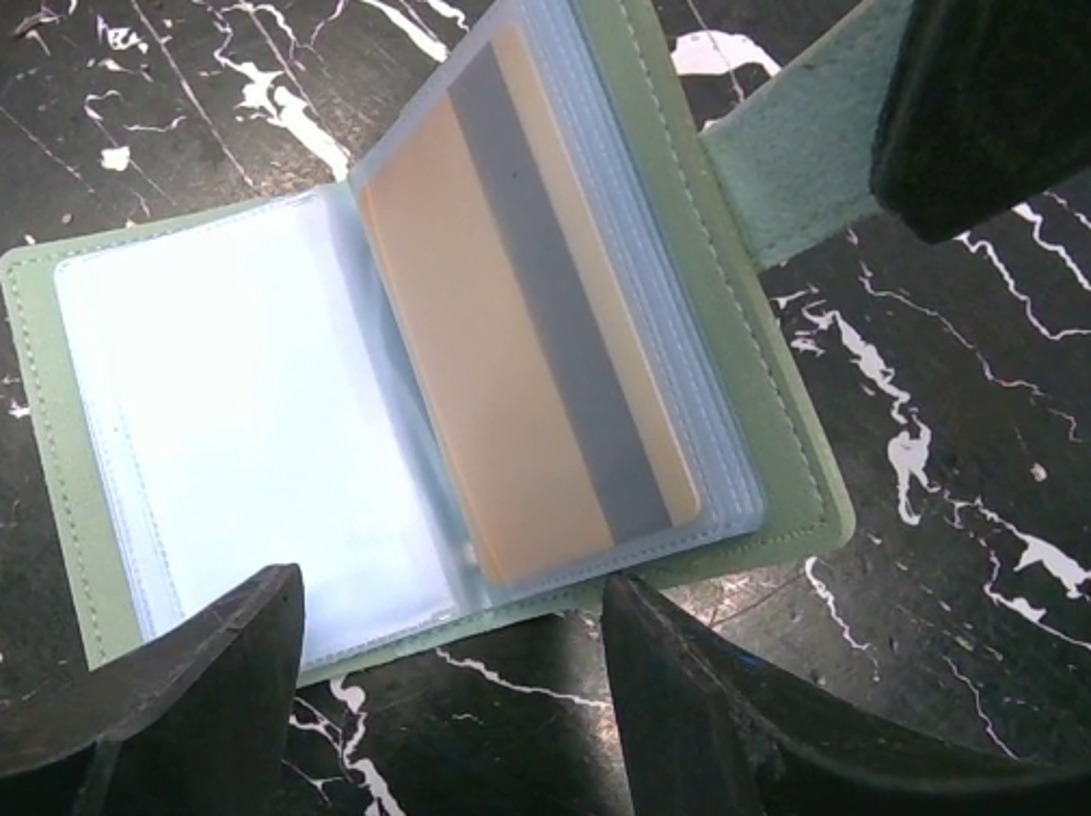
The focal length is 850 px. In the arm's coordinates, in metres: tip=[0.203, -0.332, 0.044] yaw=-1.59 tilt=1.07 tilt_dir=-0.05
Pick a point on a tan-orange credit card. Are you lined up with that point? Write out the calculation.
Tan-orange credit card: pixel (560, 447)
Going straight down, the gripper lands at: (445, 600)
Offset right in the image ≈ 0.018 m
Offset up in the image ≈ 0.023 m
Image right, in the arm's axes = (cos(yaw), sin(yaw)) = (cos(-1.59), sin(-1.59)) = (-0.019, -1.000)
Image up, in the arm's axes = (-sin(yaw), cos(yaw)) = (1.000, -0.019)
Move = offset right × image right + offset up × image up = 0.018 × (-0.019, -1.000) + 0.023 × (1.000, -0.019) = (0.023, -0.018) m
New position = tip + move = (0.203, -0.332) + (0.023, -0.018) = (0.226, -0.350) m
Distance to move = √(0.023² + (-0.018)²) = 0.029 m
Lined up (within 0.02 m)? 0.029 ≥ 0.02, so no
